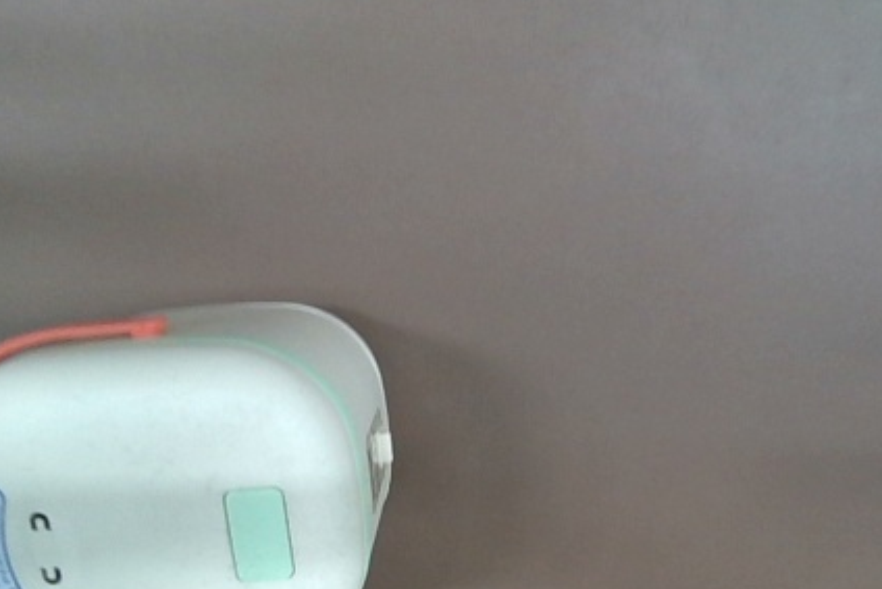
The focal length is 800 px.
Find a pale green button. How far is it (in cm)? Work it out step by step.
Pixel: (256, 510)
Endpoints: (252, 489), (265, 580)
Apparent span = √((265 - 252)² + (580 - 489)²) = 92 px
Physical span ≈ 4.2 cm
Depth = focal length · physical span / apparent span = 800 · 4.2 / 92 = 36.5 cm
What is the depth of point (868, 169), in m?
0.50
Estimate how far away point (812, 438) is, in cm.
54.2
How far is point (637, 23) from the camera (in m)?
0.47
